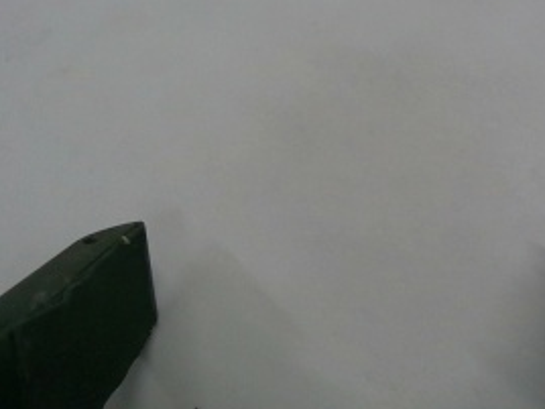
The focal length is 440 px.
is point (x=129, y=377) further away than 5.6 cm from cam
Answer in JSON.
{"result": true}
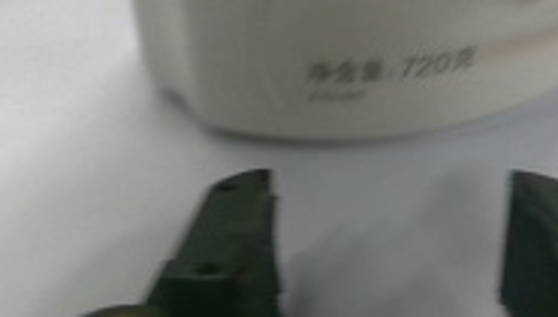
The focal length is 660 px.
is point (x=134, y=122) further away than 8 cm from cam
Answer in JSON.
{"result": true}
